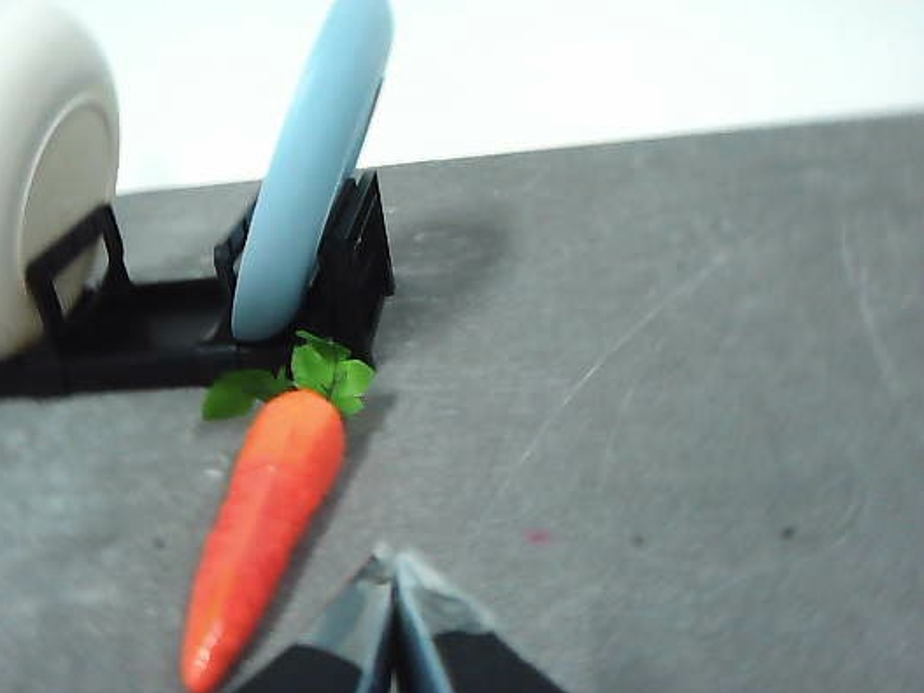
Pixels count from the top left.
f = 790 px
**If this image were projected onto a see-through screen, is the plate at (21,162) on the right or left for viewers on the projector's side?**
Left

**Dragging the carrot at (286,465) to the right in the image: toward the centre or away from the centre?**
Toward the centre

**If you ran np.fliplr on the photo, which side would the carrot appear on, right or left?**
Right

